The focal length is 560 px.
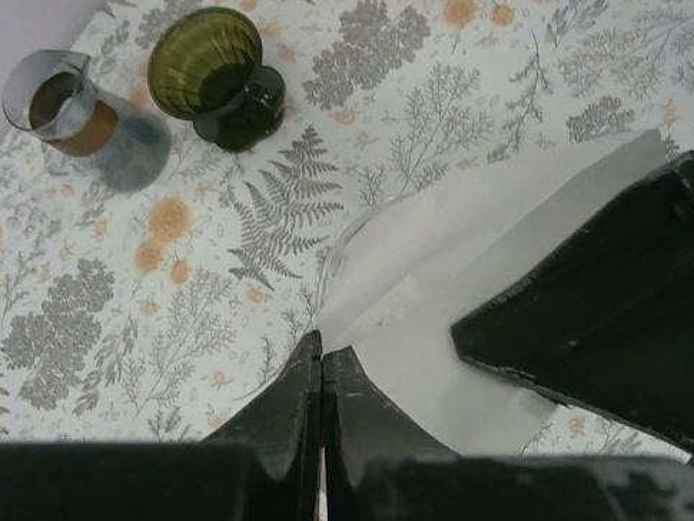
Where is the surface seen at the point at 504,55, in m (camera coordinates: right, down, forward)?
(0.138, -0.180, 0.498)

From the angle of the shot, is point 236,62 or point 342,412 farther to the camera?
point 236,62

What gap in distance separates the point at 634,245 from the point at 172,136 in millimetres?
503

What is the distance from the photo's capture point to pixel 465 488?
0.03m

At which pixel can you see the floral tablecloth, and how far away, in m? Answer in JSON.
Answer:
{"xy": [79, 299], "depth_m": 0.542}

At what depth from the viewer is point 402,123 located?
505 mm

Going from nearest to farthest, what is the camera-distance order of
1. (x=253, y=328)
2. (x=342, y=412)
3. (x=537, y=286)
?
(x=342, y=412) → (x=537, y=286) → (x=253, y=328)

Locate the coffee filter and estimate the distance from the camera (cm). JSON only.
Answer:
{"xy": [437, 292], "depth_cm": 16.1}

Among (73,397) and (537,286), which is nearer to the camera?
(537,286)

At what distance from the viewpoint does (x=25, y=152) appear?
23.61 inches

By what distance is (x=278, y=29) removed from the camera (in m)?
0.56

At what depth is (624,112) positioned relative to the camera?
0.46m

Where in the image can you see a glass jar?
[72, 106]

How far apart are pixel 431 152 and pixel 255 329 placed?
219 mm

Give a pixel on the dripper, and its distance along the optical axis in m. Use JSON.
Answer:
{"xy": [215, 70], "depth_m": 0.519}

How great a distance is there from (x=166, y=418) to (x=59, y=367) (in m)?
0.13

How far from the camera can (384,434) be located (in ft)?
0.27

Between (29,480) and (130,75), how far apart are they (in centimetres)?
63.1

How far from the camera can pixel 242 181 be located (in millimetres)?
530

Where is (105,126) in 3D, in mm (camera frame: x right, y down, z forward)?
(-208, -115, 476)

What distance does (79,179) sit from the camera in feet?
1.88
